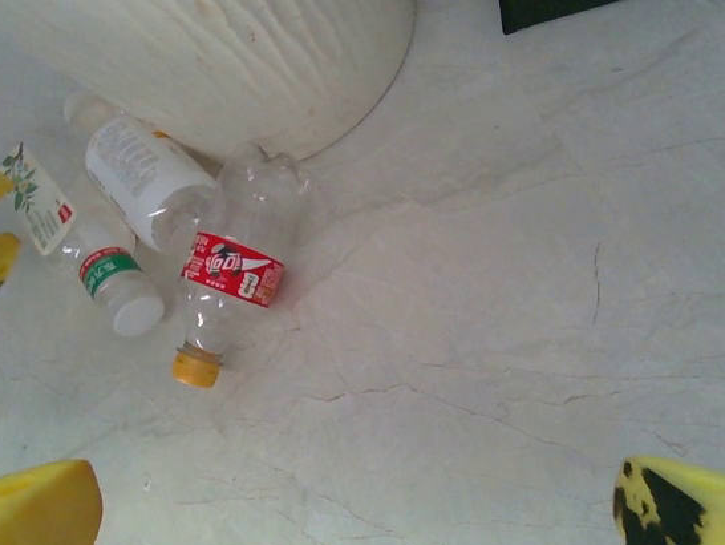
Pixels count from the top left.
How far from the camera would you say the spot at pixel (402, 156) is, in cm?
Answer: about 36 cm
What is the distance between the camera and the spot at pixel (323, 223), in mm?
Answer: about 366 mm
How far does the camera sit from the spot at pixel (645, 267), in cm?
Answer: about 28 cm
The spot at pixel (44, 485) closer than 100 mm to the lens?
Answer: yes
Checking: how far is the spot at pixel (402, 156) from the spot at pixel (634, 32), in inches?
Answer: about 6 in
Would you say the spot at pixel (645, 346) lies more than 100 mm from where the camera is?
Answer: yes
